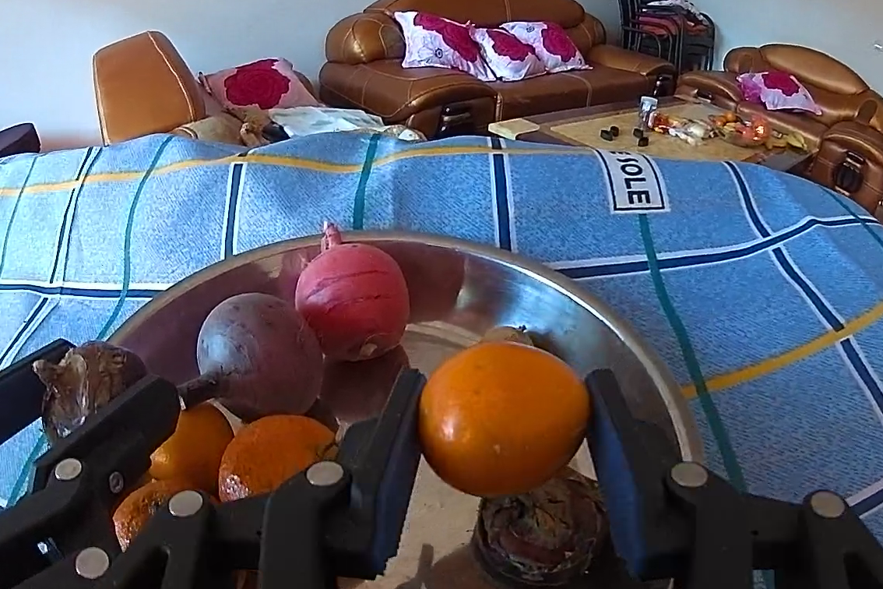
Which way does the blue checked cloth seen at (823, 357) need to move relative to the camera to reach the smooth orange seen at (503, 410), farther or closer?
Closer
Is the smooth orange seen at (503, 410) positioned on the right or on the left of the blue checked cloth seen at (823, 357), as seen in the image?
Left
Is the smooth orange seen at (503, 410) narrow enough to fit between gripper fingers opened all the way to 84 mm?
Yes
